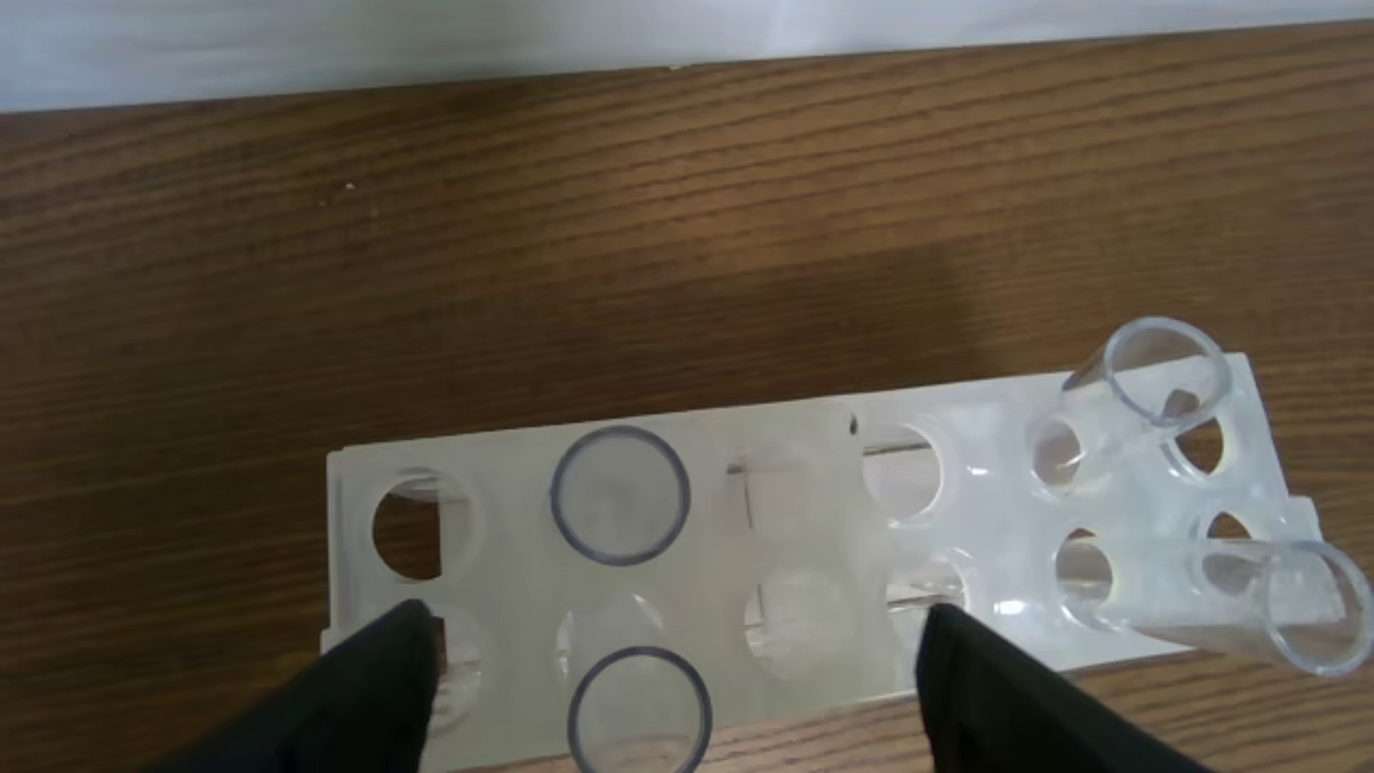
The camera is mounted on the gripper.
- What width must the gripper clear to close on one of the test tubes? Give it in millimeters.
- roughly 24 millimetres
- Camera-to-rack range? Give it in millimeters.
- roughly 125 millimetres
